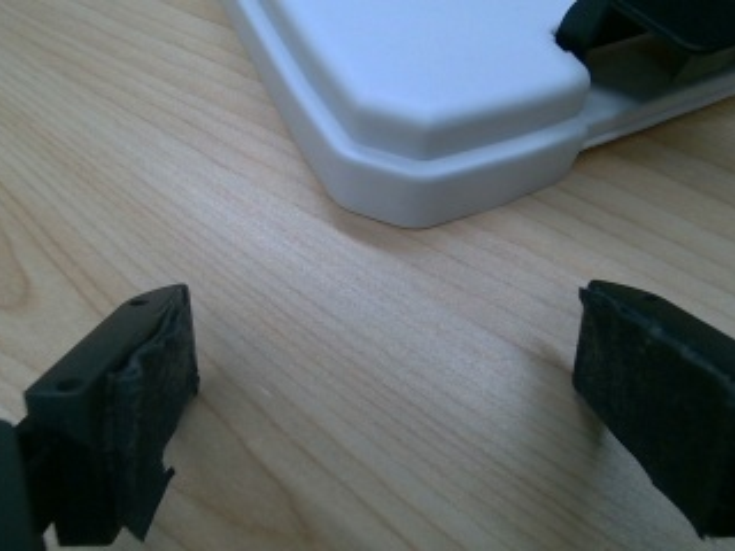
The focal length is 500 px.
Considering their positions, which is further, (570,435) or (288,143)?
(288,143)

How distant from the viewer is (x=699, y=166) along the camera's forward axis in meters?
0.14

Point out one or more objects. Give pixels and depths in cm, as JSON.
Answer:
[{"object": "lid", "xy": [432, 104], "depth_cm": 10.3}]

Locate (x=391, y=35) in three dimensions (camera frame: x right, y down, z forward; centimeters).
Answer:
(0.5, -5.5, 11.4)

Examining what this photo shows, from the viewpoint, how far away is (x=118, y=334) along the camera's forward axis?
69 millimetres

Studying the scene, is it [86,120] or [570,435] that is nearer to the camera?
[570,435]

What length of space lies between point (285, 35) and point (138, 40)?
6.1cm

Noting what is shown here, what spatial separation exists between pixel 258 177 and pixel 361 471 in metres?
0.08

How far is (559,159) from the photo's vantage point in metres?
0.12

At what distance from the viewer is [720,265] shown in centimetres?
12.3

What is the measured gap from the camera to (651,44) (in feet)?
0.44

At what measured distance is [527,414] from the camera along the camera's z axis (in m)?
0.10

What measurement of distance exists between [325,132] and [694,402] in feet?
0.28

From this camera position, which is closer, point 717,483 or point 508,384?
point 717,483

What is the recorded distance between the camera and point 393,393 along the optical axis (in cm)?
10.4

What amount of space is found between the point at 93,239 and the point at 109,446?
73 millimetres

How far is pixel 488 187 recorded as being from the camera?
0.389 feet

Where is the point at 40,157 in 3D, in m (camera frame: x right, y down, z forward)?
(-0.088, -0.032, 0.128)
